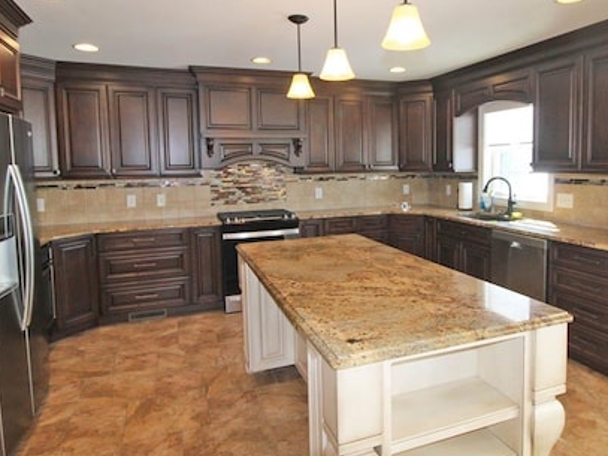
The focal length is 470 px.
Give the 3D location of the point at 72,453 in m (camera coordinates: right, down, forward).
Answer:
(-1.15, 1.13, 2.58)

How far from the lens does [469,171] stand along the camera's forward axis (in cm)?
496

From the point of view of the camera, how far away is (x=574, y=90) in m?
3.33

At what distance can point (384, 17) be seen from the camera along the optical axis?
117 inches

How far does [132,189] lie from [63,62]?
4.24ft

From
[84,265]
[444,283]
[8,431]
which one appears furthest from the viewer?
[84,265]

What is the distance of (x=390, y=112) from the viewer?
540 centimetres

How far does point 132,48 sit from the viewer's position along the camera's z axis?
3.91m

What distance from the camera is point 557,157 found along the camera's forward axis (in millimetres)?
3521

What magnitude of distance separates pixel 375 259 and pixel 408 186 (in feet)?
11.4

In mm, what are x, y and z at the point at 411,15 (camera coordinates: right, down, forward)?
(405, -796, 1710)

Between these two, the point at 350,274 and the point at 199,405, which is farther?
the point at 199,405

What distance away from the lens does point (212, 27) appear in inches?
129

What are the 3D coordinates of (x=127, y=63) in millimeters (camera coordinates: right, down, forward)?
(-1605, -1522, 4501)

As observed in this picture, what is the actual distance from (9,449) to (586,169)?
12.8 ft

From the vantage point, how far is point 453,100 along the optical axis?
16.0 feet

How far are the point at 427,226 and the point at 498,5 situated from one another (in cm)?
267

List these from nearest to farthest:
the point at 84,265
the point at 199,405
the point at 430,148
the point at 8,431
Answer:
the point at 8,431 → the point at 199,405 → the point at 84,265 → the point at 430,148

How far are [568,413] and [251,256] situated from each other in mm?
2008

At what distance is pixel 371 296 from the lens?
6.25 ft

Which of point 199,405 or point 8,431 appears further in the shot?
point 199,405

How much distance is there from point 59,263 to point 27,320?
1483mm

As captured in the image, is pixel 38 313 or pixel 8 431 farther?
pixel 38 313
